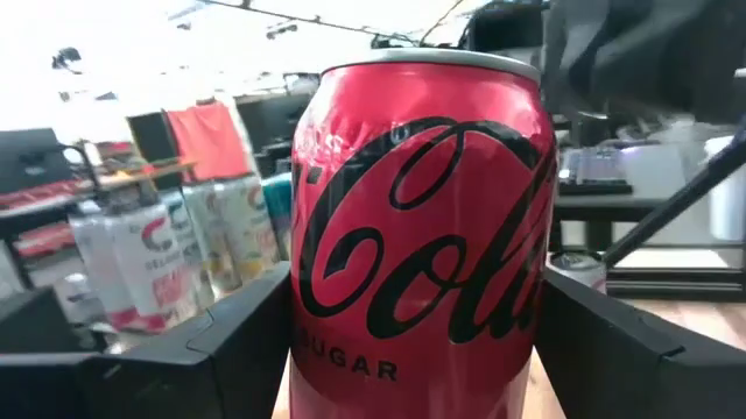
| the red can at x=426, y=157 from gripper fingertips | 4.9 cm. |
